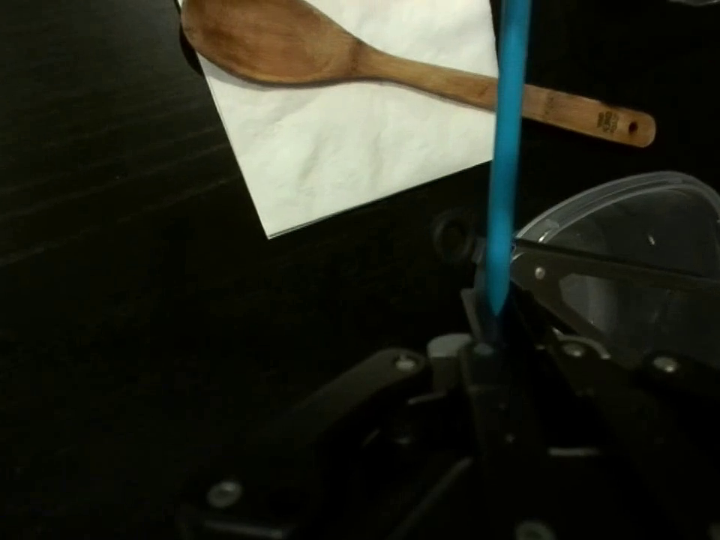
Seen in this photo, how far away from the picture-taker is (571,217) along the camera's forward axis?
271 mm

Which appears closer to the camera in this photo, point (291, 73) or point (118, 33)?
point (118, 33)

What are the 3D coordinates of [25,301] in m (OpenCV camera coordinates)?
(-0.164, 0.016, 0.283)

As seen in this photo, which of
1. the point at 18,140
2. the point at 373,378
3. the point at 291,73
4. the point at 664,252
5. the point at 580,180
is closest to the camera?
the point at 373,378

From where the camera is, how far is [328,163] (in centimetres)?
32.0

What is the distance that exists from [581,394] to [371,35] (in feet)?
0.885

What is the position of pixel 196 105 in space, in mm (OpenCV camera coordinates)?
(-85, -86, 293)

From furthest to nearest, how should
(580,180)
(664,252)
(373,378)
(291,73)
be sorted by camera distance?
(580,180), (664,252), (291,73), (373,378)

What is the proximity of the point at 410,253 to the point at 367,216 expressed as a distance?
1.43 inches

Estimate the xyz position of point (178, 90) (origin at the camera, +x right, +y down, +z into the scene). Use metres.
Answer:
(-0.093, -0.092, 0.289)

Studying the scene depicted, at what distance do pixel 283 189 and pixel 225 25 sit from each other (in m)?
0.088

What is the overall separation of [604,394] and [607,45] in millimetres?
338

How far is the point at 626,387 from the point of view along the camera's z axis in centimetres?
10.4

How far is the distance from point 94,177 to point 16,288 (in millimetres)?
66

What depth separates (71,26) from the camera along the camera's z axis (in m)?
0.272

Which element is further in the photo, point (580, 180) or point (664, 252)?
point (580, 180)

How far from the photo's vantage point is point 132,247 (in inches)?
11.55

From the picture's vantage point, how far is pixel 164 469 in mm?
315

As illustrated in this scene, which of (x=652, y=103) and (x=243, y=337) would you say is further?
(x=652, y=103)

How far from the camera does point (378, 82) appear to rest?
32.4 cm

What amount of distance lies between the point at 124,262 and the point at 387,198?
5.86 inches

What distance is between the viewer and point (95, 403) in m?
0.299

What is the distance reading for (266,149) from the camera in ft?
1.013
